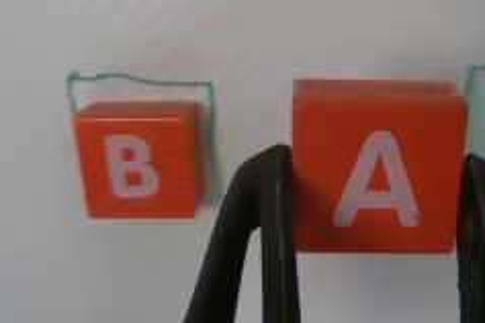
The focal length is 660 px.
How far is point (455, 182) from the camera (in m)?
0.12
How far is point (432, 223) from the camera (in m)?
0.12
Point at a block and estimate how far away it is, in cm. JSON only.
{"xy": [377, 127], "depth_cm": 11.6}
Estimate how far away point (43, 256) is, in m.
0.20
